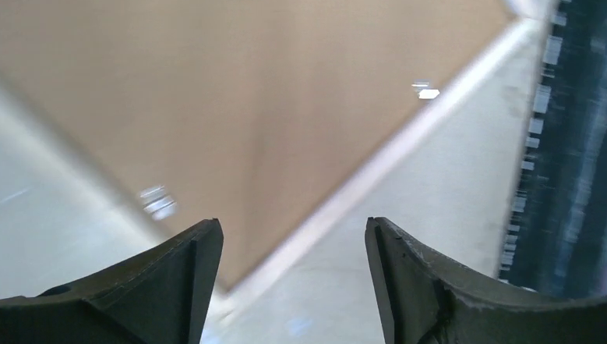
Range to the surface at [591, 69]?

28.8 cm or so.

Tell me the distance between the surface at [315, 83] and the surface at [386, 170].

Looks like 8.5 cm.

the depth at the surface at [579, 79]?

Maybe 28.8 cm.

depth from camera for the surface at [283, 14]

I'd estimate 23.0 cm.

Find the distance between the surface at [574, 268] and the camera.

Close to 31.2 cm.

